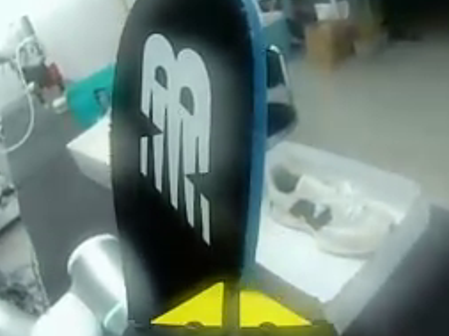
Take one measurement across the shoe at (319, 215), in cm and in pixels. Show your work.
Physical size ≈ 11.0 cm
Endpoints: (308, 233), (339, 183)
Apparent size = sqrt((339 - 308)^2 + (233 - 183)^2) = 59 px
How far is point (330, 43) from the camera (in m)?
3.177
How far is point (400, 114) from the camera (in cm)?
234.9
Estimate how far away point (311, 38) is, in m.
3.266
